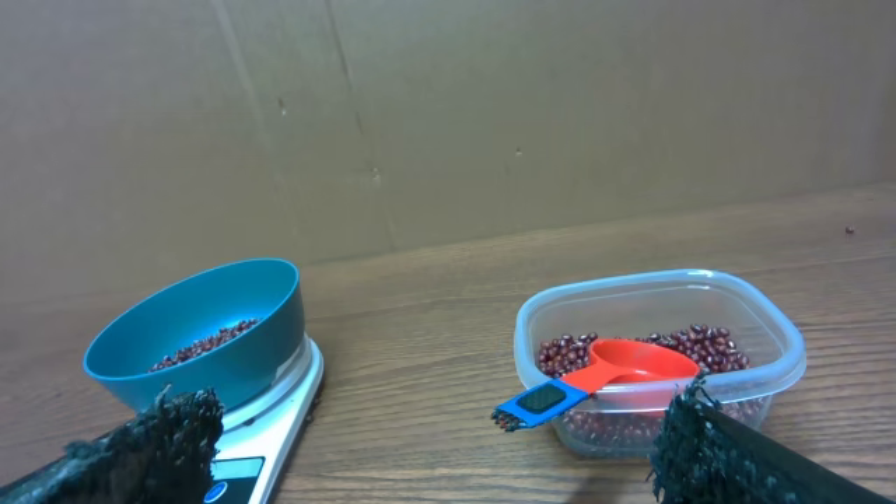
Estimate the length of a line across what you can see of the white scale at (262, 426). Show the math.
Actual size ≈ 5.2 cm
Opposite edges: (237, 409), (296, 439)
Apparent size = √((296 - 237)² + (439 - 409)²) = 66 px
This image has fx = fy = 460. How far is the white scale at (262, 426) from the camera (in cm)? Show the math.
Distance from the camera = focal length · actual size / apparent size = 460 · 5.2 / 66 = 36.2 cm
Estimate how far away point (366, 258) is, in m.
0.658
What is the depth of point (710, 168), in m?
0.561
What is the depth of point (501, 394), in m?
0.360
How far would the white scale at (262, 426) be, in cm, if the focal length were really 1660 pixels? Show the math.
Distance from the camera = focal length · actual size / apparent size = 1660 · 5.2 / 66 = 130.8 cm
